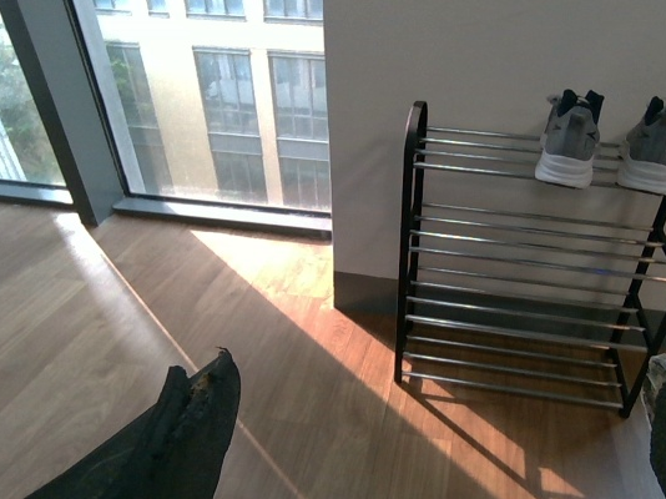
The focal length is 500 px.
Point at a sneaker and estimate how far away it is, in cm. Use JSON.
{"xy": [571, 135], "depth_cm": 69.5}
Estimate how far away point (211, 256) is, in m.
1.423
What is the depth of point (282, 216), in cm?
159.2
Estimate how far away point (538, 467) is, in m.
0.861
